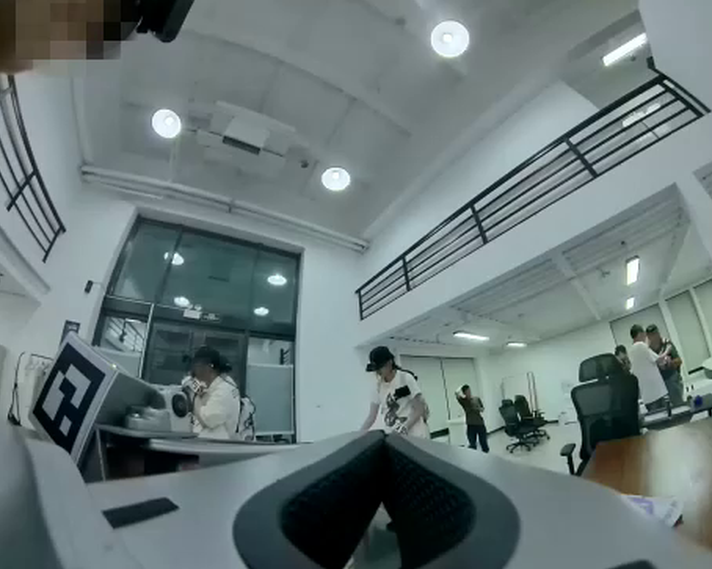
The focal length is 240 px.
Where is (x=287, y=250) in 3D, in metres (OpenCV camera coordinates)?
(-1.459, -0.747, 5.098)

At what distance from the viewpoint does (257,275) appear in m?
4.60

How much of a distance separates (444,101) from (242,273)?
15.668 feet

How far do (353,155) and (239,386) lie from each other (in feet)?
15.10

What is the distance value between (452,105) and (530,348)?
20.674ft

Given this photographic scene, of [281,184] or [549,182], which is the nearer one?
[549,182]

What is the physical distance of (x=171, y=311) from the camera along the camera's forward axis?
3.54m

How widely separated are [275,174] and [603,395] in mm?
5030

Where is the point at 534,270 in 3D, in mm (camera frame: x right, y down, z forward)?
(2237, -242, 2524)

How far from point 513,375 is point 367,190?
249.57 inches

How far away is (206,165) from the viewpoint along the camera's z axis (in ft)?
13.50

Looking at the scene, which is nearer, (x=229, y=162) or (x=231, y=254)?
(x=229, y=162)

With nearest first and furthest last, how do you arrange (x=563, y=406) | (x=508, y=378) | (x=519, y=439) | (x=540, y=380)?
(x=519, y=439)
(x=563, y=406)
(x=540, y=380)
(x=508, y=378)

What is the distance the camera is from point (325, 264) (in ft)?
16.97

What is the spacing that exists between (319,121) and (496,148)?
290.1 cm

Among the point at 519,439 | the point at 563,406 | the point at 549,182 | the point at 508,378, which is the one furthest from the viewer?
the point at 508,378

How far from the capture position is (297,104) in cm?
351.0

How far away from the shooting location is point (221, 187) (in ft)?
13.97

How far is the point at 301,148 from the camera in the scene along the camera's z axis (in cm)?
419.5

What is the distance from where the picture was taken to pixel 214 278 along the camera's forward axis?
4138mm

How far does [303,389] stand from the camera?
3.88m

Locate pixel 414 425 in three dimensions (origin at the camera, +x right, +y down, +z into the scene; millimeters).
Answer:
(433, 1083, 1581)

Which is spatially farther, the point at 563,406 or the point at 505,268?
the point at 563,406
